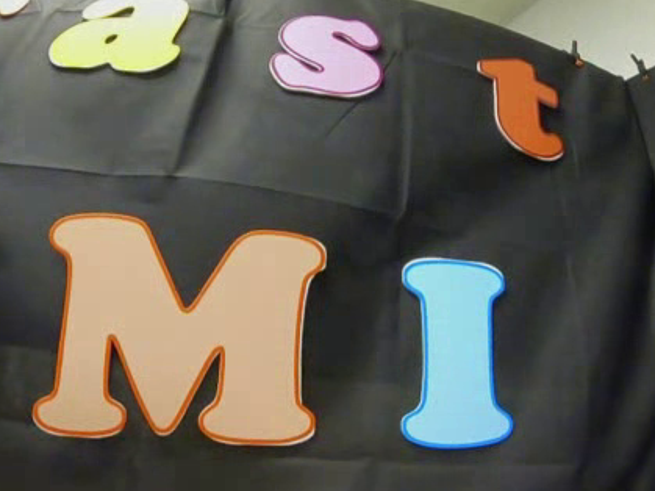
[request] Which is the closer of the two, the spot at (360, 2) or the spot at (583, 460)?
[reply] The spot at (583, 460)
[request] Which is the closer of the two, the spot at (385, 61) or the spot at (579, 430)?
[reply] The spot at (579, 430)
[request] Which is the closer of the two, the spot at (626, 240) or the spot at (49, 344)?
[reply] The spot at (49, 344)
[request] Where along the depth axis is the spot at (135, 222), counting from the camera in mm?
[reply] ~583 millimeters
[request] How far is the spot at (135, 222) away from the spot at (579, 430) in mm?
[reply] ~703 millimeters
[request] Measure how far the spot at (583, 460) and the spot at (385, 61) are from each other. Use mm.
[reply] ~790 millimeters
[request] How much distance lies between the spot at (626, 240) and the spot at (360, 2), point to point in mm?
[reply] ~690 millimeters
